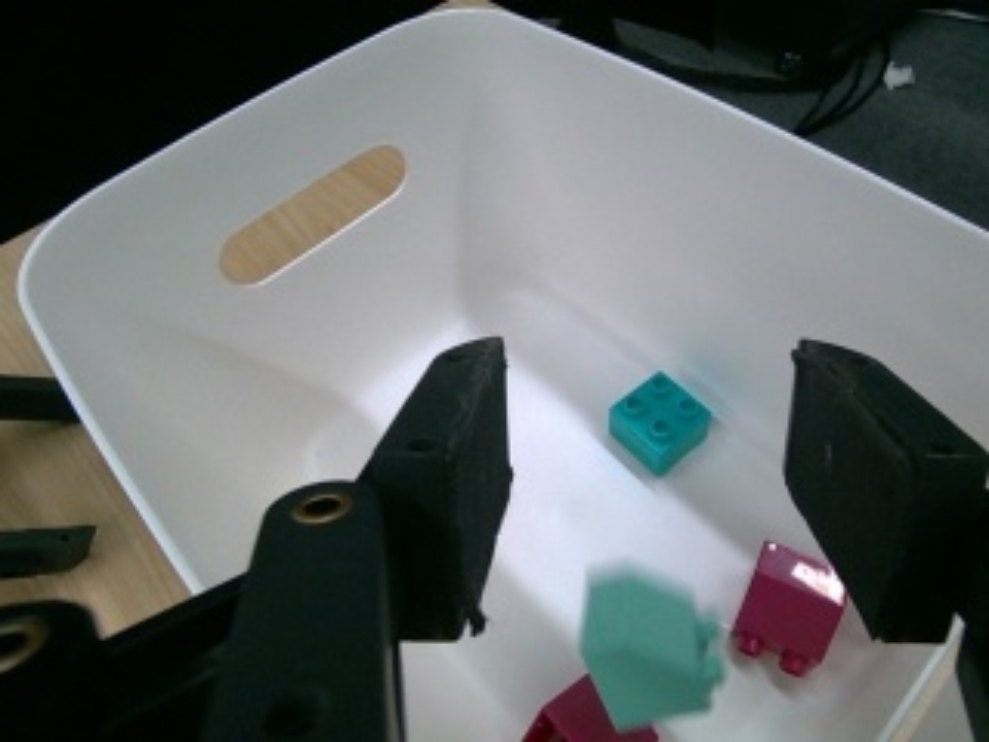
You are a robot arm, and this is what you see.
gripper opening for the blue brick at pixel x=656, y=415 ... 3.4 cm.
